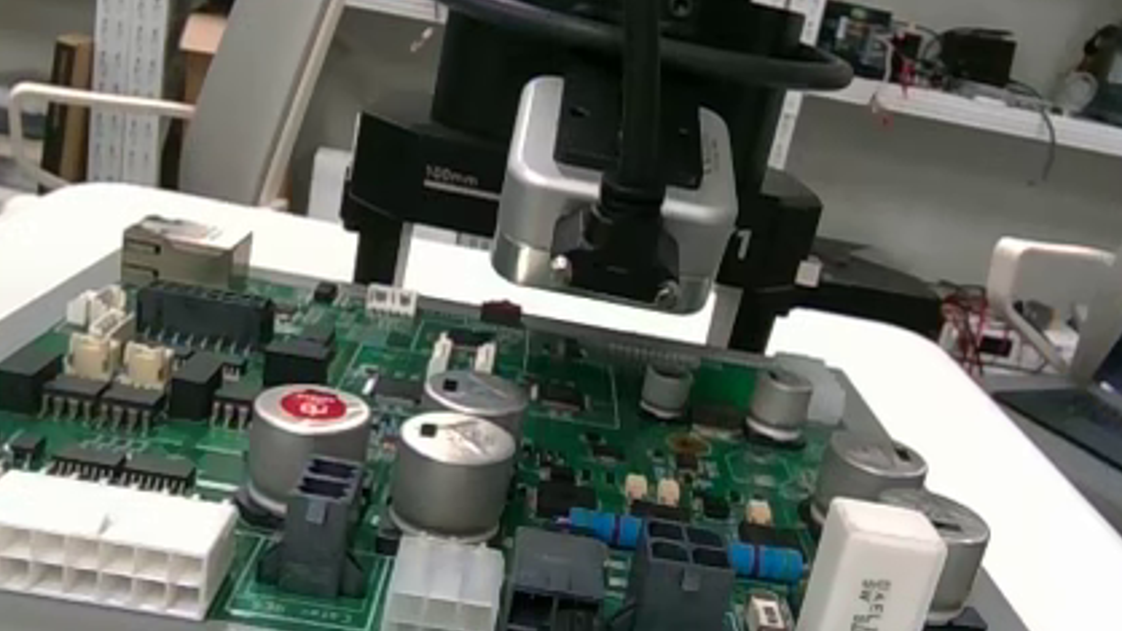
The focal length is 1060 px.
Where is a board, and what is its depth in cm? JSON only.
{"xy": [731, 506], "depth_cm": 19.1}
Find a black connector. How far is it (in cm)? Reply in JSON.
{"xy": [551, 567], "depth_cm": 13.9}
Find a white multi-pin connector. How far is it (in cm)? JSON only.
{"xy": [89, 543], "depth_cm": 13.0}
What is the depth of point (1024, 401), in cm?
159.4
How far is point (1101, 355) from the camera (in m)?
1.746
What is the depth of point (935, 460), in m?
0.640
